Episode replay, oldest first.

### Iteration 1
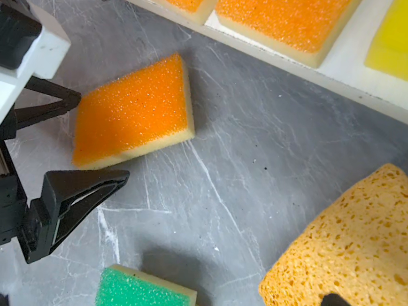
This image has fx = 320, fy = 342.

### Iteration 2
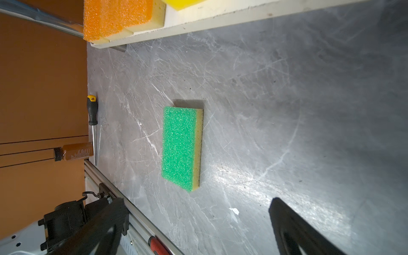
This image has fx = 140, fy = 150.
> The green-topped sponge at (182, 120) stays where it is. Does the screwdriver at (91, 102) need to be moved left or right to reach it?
right
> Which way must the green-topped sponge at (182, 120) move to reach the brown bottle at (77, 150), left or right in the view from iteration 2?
left
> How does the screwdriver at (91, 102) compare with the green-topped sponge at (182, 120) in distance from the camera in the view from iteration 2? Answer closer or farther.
farther
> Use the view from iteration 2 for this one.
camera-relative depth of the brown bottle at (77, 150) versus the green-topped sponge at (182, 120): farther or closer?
farther
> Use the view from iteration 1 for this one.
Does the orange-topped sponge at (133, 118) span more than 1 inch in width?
yes
